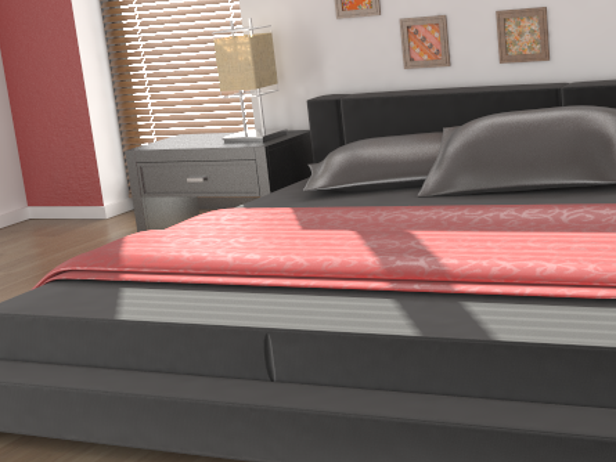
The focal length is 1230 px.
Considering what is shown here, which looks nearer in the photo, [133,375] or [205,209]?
[133,375]

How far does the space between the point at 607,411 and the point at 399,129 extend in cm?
259

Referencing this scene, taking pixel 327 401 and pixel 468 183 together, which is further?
pixel 468 183

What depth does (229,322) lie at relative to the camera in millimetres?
2861

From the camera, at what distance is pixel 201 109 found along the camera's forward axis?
5.86 meters

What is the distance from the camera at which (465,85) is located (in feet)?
16.0

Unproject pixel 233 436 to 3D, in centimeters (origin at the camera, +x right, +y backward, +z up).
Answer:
(-16, -269, -45)

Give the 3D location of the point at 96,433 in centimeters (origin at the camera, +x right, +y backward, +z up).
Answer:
(-50, -290, -48)

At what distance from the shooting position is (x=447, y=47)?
486 centimetres

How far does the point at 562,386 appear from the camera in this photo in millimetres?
2440

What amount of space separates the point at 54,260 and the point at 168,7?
1.37m

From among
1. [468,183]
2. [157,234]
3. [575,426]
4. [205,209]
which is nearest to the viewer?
[575,426]

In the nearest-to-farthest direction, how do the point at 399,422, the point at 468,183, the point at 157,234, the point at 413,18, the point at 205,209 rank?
the point at 399,422 < the point at 157,234 < the point at 468,183 < the point at 413,18 < the point at 205,209

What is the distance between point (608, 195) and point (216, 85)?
250cm

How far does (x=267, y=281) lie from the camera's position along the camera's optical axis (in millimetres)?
3123

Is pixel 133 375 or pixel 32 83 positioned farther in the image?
pixel 32 83

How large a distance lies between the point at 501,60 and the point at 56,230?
2.37m

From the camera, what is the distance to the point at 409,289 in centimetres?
290

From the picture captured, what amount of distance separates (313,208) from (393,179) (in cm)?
43

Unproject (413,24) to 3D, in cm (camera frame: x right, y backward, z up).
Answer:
(42, -491, 82)

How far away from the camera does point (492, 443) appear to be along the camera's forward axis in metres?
2.38

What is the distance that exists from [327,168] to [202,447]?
1783 mm

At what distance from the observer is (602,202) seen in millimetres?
3688
